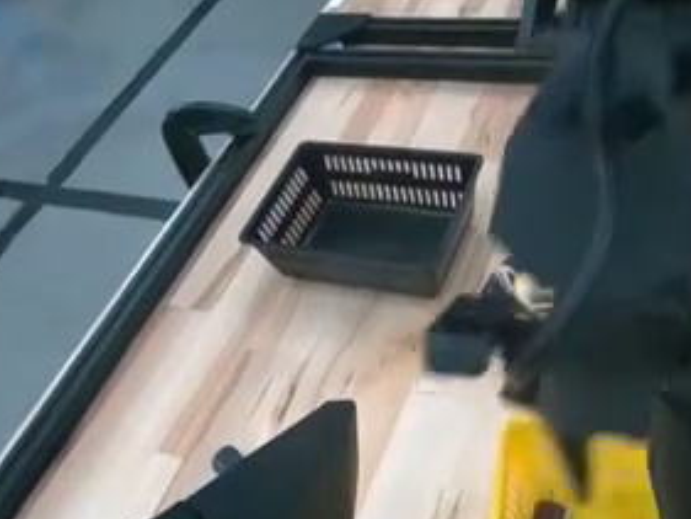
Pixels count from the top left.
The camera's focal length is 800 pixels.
Query: Depth of the point at column 99, row 166 from the viewer? [meters]
Result: ~2.483 m
Query: Length of the straight line joining the point at column 141, row 436 and the point at column 99, row 166? [meters]
Result: ~2.049 m
Query: Identify the one closer to the camera: the point at column 148, row 318 or the point at column 25, row 296.
Result: The point at column 148, row 318
